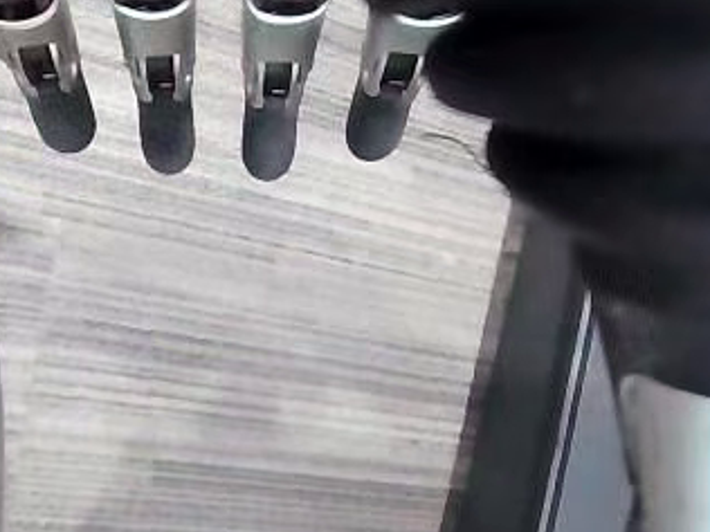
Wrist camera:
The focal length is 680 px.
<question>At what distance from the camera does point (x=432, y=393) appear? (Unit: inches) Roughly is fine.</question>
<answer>30 inches.</answer>
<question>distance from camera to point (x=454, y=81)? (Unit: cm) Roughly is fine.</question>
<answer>8 centimeters.</answer>
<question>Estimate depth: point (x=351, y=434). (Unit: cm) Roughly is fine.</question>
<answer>71 centimeters.</answer>
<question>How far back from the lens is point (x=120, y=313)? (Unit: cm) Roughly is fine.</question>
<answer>58 centimeters.</answer>
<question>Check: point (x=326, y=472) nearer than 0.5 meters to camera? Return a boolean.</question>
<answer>False</answer>
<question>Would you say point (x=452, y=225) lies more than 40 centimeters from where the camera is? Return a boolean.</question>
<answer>True</answer>
